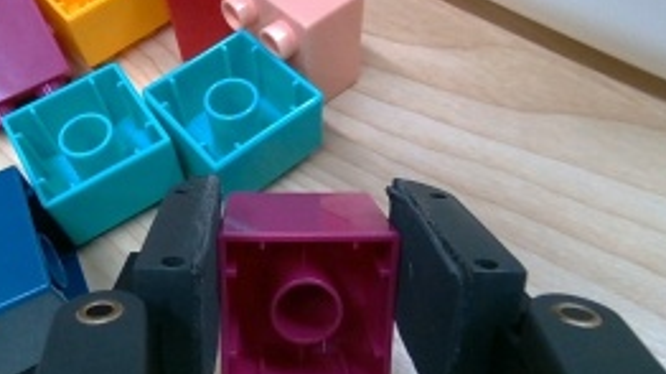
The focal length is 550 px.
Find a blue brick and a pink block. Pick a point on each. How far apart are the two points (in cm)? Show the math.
Blue brick: pixel (237, 108), depth ≈ 13.9 cm
Pink block: pixel (293, 1), depth ≈ 13.3 cm
Offset across the image ≈ 2.8 cm
Depth offset = 13.9 − 13.3 = 0.6 cm
Straight-line distance = √(offset across the image² + depth offset²) = √(2.8² + 0.6²) = 2.9 cm
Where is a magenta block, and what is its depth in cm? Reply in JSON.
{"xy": [331, 314], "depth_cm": 9.2}
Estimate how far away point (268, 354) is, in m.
0.096
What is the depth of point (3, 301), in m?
0.099
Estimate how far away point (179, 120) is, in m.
0.141
